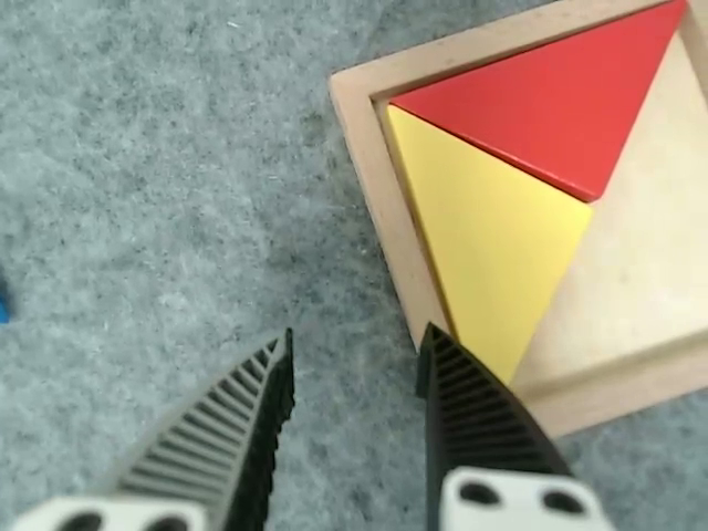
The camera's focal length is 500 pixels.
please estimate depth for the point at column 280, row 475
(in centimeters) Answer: 14.1 centimeters
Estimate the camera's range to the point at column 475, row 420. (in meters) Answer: 0.092 meters
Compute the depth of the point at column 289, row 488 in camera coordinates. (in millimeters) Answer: 141 millimeters
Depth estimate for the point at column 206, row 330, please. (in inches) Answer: 5.7 inches
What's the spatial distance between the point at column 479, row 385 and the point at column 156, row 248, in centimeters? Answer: 9.8 centimeters
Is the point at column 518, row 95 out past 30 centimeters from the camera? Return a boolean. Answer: false
